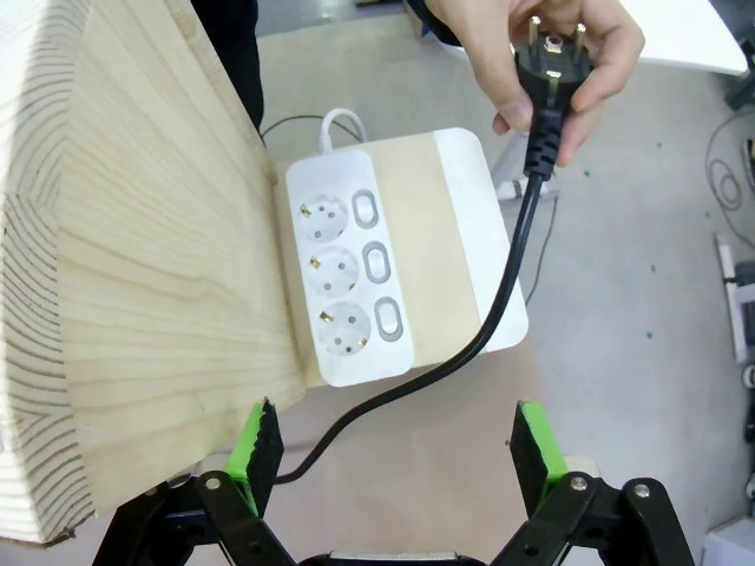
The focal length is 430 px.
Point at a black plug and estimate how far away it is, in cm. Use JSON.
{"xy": [555, 64], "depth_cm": 18.8}
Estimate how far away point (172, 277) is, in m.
0.130
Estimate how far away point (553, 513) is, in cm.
7.9
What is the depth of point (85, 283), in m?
0.080
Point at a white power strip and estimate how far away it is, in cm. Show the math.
Pixel: (352, 288)
Opposite edges: (322, 154), (371, 380)
Size in the image = sqrt((371 - 322)^2 + (380 - 154)^2) = 231 px
Physical size: about 17.2 cm
Depth = focal length * physical size / size in the image = 430 * 17.2 / 231 = 32.0 cm
